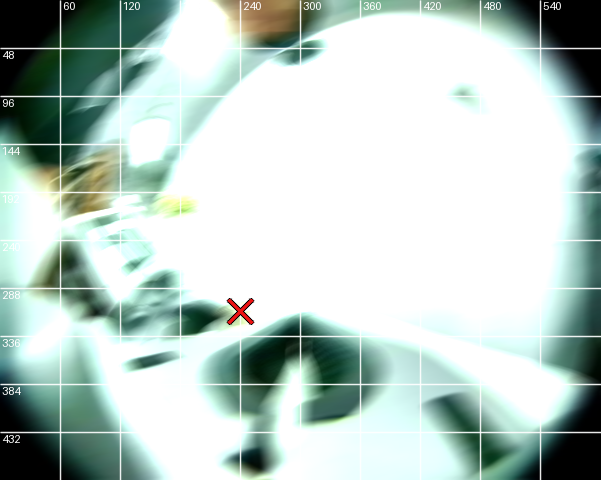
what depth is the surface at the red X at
10.3 centimeters
